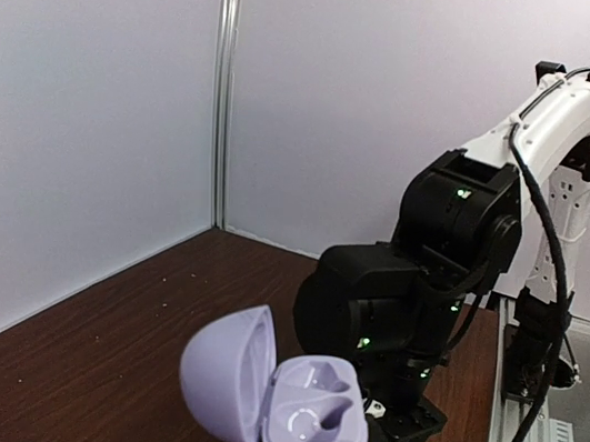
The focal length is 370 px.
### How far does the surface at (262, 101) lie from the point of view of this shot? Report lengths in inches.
approximately 33.7 inches

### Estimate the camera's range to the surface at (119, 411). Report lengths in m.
approximately 0.385 metres

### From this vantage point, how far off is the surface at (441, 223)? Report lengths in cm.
approximately 23.1 centimetres

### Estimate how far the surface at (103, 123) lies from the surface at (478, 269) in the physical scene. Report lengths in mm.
approximately 664 millimetres

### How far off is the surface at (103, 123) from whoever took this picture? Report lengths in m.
approximately 0.626 metres

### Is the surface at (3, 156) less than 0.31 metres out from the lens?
nope

